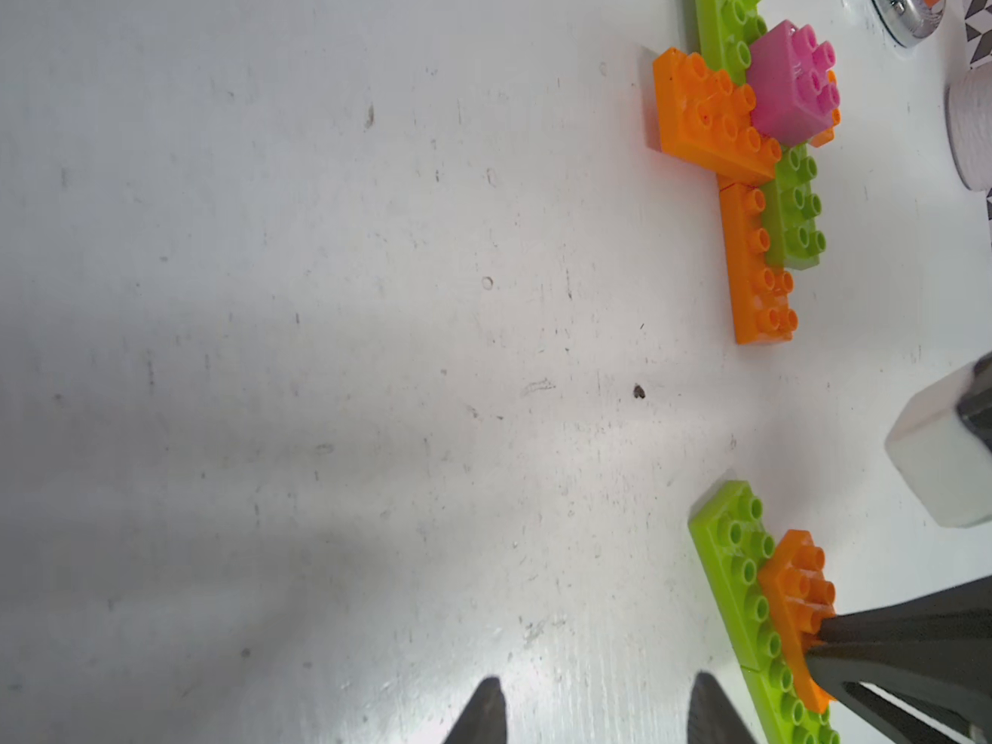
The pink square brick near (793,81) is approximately 3.4 centimeters in width.
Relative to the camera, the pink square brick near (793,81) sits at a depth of 20.0 centimeters.
